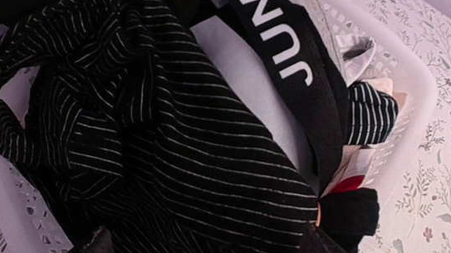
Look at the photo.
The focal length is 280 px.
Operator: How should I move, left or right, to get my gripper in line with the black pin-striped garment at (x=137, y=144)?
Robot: left
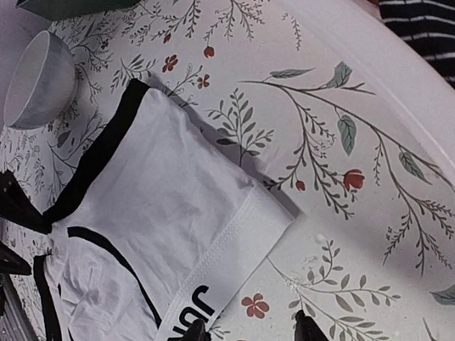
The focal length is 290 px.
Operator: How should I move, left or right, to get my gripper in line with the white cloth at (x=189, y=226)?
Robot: left
